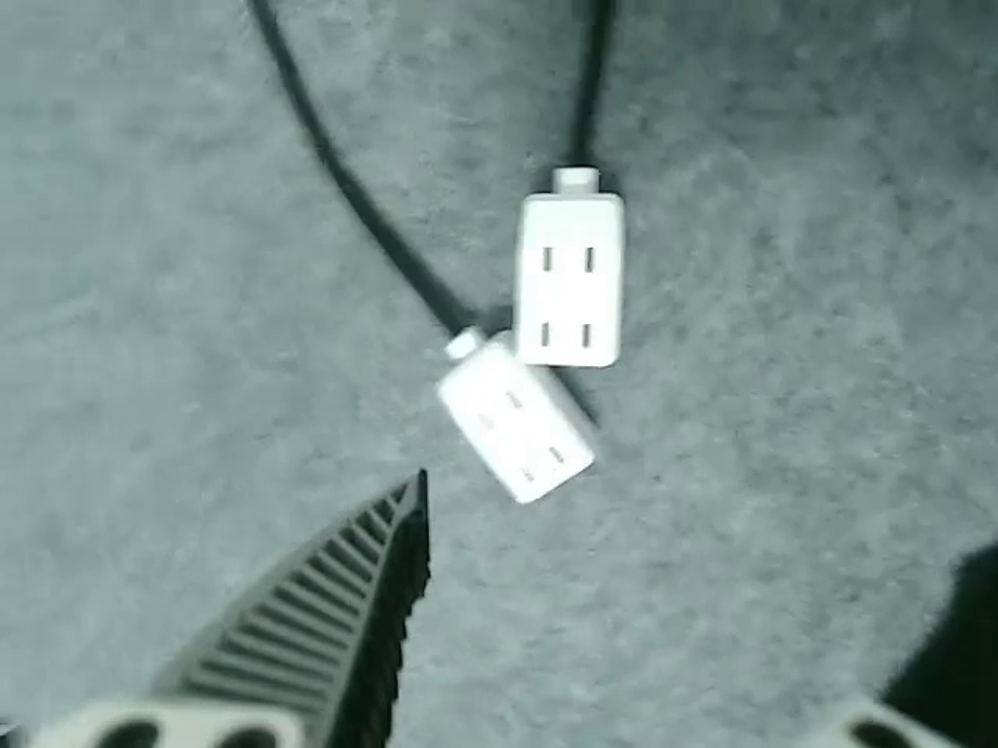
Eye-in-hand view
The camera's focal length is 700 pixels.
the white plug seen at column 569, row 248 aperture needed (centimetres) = 2.9
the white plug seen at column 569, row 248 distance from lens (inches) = 7.8
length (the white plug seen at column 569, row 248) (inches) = 2.3
